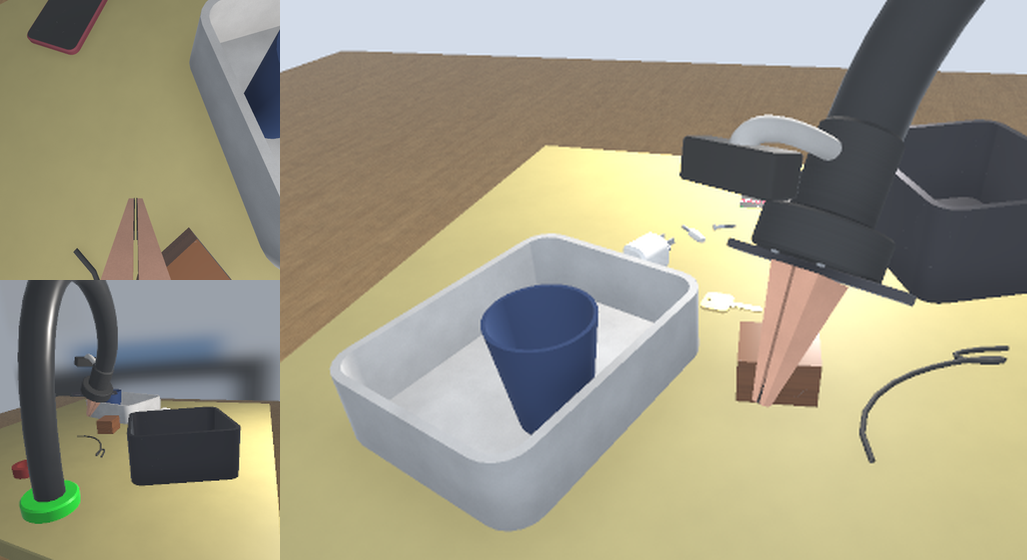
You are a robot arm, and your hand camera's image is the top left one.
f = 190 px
Sideways, where's the phone located at x=68, y=17 compared to the fingertips?
Left: 80 mm
Tool tip moves 260 mm along its heading. Still short of the phone located at x=68, y=17 afterwards?
No
